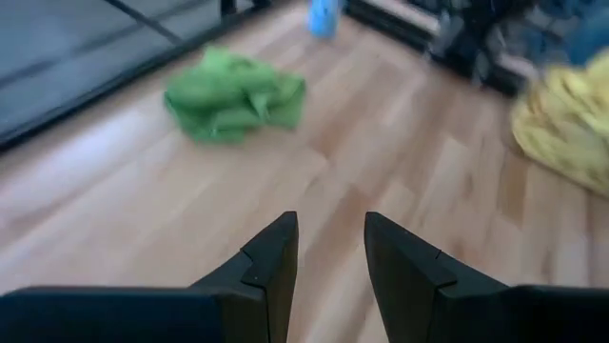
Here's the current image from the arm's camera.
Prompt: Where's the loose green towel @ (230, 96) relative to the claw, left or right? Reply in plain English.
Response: Left, that's it.

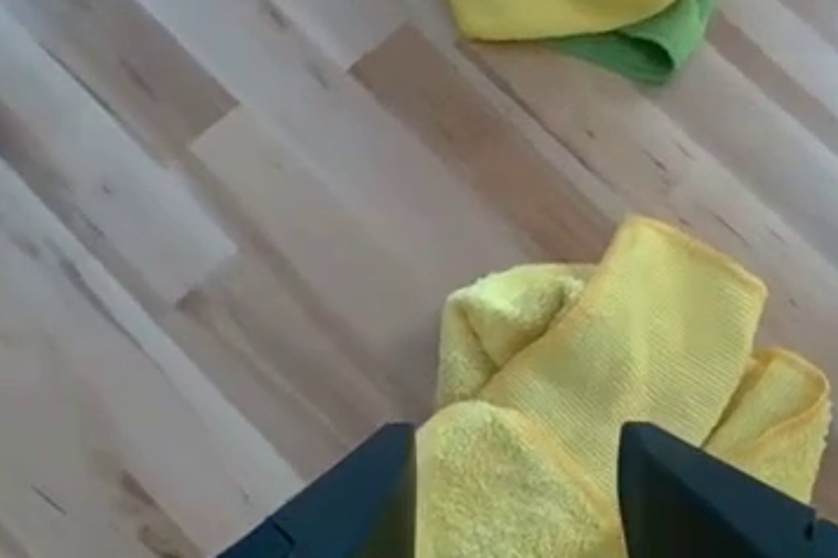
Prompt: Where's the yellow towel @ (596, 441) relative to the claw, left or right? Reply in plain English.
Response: Right, that's it.

